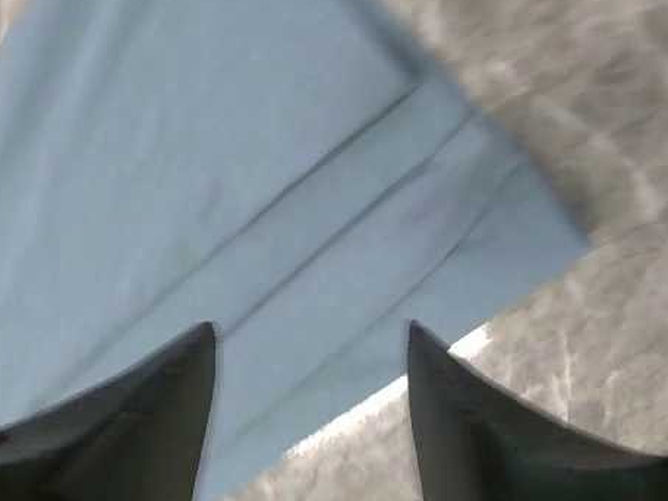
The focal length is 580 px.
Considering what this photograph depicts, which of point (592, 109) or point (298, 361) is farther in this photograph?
point (298, 361)

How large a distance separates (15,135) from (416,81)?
207mm

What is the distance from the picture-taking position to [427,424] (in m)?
0.11

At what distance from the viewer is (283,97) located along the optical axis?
0.25 meters

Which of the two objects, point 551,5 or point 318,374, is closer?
point 551,5

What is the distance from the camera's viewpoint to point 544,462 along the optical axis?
0.06m

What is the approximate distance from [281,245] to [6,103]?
16.2cm

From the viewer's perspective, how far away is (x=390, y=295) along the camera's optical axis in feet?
0.84

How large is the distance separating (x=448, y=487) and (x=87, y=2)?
264 mm

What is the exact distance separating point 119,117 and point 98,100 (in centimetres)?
1.3

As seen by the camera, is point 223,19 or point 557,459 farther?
point 223,19

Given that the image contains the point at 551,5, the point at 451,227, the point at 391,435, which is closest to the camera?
the point at 551,5

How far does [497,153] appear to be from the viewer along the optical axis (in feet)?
0.75

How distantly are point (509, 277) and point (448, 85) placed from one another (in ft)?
0.27

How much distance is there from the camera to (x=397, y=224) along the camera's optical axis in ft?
0.81

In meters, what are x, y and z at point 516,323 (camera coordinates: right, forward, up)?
(0.077, 0.243, -0.031)

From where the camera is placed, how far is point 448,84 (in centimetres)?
22.7

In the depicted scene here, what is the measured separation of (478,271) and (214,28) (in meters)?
0.15

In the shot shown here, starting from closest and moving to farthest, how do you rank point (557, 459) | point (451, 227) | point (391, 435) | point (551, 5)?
1. point (557, 459)
2. point (551, 5)
3. point (451, 227)
4. point (391, 435)

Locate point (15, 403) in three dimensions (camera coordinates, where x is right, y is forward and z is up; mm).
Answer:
(-196, 347, -94)

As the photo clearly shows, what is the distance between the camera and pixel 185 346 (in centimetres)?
12.5

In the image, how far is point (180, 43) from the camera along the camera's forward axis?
256mm

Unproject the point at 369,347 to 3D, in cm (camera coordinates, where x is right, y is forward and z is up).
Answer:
(1.7, 26.6, -4.5)
